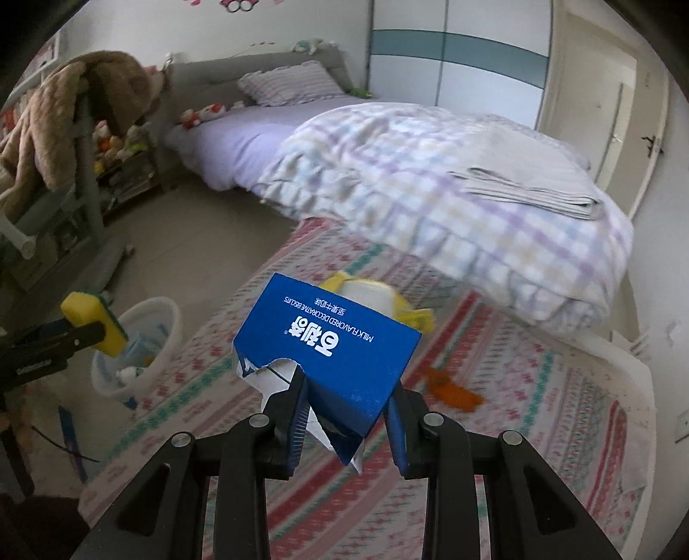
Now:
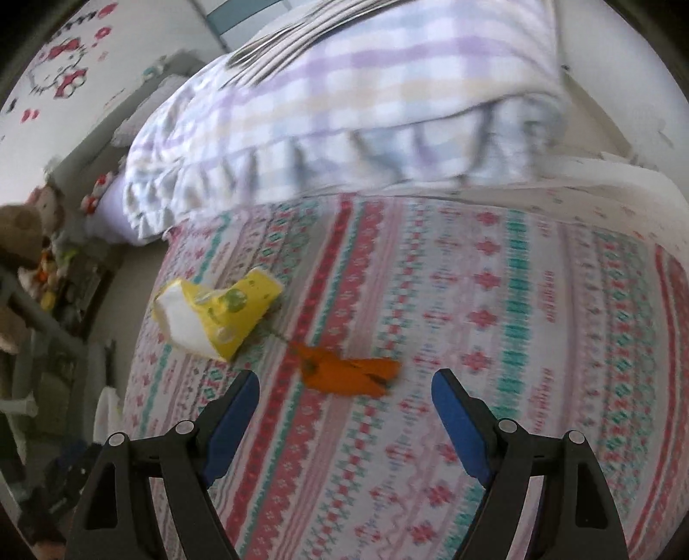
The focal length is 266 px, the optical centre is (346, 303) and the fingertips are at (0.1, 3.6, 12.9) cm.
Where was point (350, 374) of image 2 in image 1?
[459, 394]
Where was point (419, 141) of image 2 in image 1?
[534, 294]
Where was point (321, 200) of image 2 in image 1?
[459, 286]
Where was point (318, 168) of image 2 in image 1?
[478, 272]
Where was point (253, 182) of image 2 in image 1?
[436, 250]
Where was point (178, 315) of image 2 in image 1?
[365, 304]
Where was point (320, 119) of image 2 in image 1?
[500, 251]
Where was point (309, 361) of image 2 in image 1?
[438, 378]
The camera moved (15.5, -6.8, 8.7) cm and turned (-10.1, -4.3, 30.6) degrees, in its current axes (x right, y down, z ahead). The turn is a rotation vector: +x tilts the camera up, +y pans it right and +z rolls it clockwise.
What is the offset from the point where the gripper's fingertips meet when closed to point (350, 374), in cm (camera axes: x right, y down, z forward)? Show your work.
In image 1: (459, 394)
Lens distortion: too large to triangulate
Estimated depth ~ 15.2 cm
Right of the camera = (x - centre x) * depth / focal length = (350 - 346) * 15.2 / 266 = 0.2 cm
Down from the camera = (y - centre y) * depth / focal length = (374 - 303) * 15.2 / 266 = 4.1 cm
Offset = (right, down, depth) - fingertips = (0.2, 4.1, 15.2) - (0.1, 3.6, 12.9) = (0.1, 0.5, 2.3) cm
Between the fingers? no
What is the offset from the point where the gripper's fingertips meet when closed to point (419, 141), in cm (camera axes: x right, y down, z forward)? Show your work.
In image 1: (534, 294)
Lens distortion: too large to triangulate
Estimated depth ~ 15.3 cm
Right of the camera ~ 5.0 cm
Down from the camera ~ -11.1 cm
Offset = (right, down, depth) - fingertips = (5.0, -11.1, 15.3) - (0.1, 3.6, 12.9) = (4.9, -14.7, 2.4) cm
Between the fingers? no
